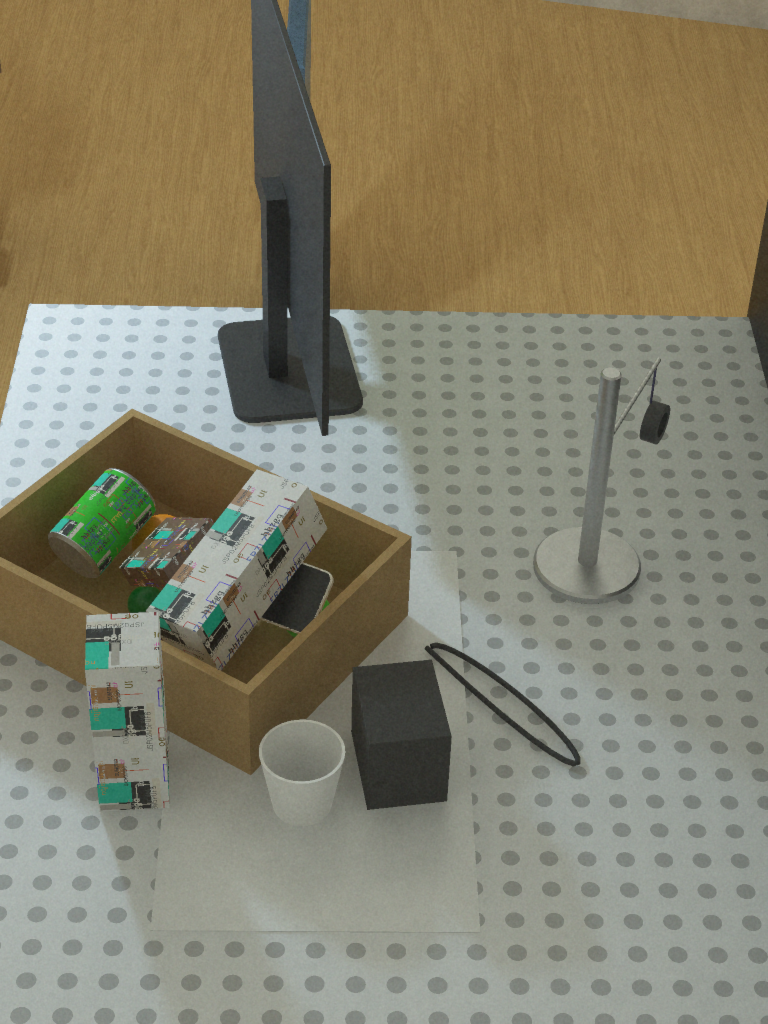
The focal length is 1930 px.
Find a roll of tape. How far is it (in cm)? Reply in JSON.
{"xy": [654, 422], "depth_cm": 229.2}
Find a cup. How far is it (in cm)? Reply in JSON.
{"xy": [302, 762], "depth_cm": 199.8}
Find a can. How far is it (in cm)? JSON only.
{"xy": [102, 523], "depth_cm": 215.2}
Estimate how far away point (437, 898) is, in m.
1.903
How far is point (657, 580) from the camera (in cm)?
227.1
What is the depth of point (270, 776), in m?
1.921
